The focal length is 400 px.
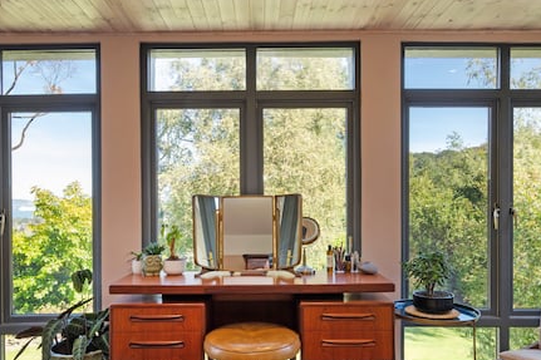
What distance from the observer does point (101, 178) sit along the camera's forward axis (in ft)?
9.98

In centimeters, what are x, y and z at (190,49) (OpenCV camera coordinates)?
(-65, -102, 322)

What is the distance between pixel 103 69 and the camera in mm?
3081

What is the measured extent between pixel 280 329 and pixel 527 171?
238 cm

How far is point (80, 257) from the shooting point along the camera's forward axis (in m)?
3.08

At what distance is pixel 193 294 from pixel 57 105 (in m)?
1.89

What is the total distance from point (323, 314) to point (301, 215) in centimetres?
87

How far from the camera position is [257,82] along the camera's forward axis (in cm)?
323

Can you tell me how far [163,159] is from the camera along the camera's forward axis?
3.17 meters

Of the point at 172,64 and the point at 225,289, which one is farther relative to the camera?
the point at 172,64

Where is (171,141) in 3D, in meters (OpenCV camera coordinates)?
(-0.80, -0.30, 3.18)

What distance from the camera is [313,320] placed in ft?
7.81

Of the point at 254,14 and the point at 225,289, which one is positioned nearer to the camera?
the point at 225,289

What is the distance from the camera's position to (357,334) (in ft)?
7.80

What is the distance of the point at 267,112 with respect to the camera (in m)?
3.22

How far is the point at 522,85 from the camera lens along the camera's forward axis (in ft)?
11.0

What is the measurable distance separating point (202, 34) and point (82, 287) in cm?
206

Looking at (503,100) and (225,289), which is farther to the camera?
(503,100)

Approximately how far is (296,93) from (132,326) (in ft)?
6.84

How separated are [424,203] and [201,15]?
2.22 m

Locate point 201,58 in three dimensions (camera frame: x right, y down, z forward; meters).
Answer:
(-0.56, -0.95, 3.24)
